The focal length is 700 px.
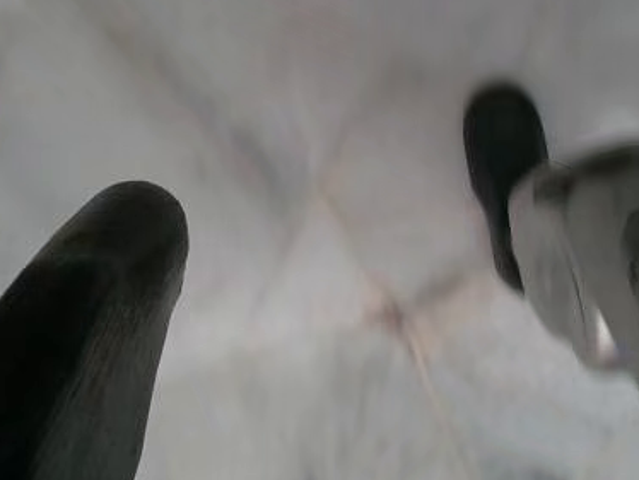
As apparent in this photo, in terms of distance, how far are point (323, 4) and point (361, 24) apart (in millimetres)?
35

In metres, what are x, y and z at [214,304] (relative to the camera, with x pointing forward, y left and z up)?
(0.653, 0.095, -0.058)

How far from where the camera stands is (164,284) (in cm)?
9.5

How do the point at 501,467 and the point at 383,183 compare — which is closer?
the point at 383,183

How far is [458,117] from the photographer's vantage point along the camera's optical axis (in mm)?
585

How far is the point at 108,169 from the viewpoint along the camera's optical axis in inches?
24.62

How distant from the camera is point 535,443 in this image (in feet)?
2.171

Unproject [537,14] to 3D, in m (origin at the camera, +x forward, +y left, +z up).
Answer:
(0.556, -0.181, 0.187)

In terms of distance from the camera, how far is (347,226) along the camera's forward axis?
620 mm

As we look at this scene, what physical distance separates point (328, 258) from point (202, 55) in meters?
0.208

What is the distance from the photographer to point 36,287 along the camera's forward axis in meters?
0.074

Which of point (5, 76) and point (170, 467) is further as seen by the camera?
point (170, 467)

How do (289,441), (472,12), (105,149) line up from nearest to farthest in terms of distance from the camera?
(472,12) → (105,149) → (289,441)

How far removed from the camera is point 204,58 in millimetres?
588

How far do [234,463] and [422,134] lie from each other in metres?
0.367

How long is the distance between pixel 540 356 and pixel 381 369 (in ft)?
0.480

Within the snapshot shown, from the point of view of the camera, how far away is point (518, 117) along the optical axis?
0.568m

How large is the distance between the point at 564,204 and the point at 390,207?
0.322 meters

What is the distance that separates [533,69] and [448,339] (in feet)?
0.828

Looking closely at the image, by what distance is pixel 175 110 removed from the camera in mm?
604

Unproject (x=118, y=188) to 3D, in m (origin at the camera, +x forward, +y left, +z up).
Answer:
(0.101, 0.029, 0.008)

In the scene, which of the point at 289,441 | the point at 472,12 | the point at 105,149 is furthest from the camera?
the point at 289,441
